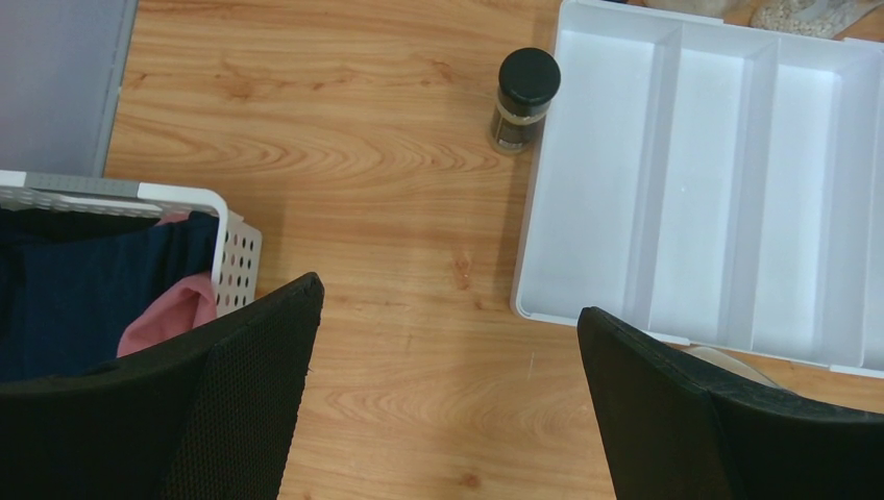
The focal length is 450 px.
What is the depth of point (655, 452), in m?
0.094
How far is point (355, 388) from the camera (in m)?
0.370
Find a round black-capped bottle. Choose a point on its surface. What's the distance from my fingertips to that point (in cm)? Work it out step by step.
Where the fingertips would meet: pixel (447, 310), depth ≈ 14.9 cm
Round black-capped bottle: pixel (529, 77), depth ≈ 29.4 cm
Ahead = object depth - fingertip depth = 29.4 - 14.9 = 14.5 cm
Right of the fingertips ≈ 5.3 cm
Down from the fingertips ≈ -13.4 cm
Total distance = √(ahead² + right² + down²) = √(14.5² + 5.3² + (-13.4)²) = 20.4 cm
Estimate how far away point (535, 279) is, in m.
0.379
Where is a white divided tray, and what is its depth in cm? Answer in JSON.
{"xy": [704, 228], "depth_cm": 38.4}
